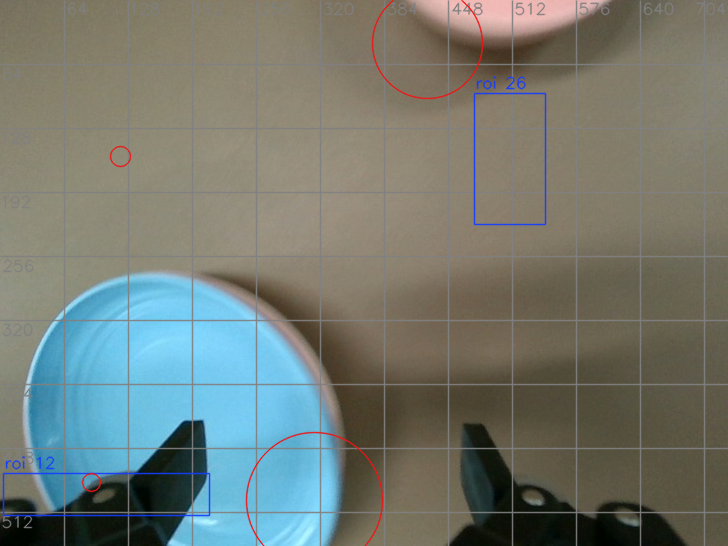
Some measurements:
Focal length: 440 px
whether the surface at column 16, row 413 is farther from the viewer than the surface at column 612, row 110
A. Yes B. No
A.
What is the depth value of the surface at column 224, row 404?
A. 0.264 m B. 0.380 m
A.
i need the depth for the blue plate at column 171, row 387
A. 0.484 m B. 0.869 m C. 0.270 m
C.
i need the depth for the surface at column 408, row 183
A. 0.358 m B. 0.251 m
B.
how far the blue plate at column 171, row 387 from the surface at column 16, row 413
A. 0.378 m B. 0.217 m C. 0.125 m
C.
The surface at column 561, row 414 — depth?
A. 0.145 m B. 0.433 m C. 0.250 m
C.
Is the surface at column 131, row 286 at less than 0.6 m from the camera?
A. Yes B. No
A.
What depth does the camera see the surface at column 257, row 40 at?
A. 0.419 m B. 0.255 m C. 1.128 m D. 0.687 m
B.
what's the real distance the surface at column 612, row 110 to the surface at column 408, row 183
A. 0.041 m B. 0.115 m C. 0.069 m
B.
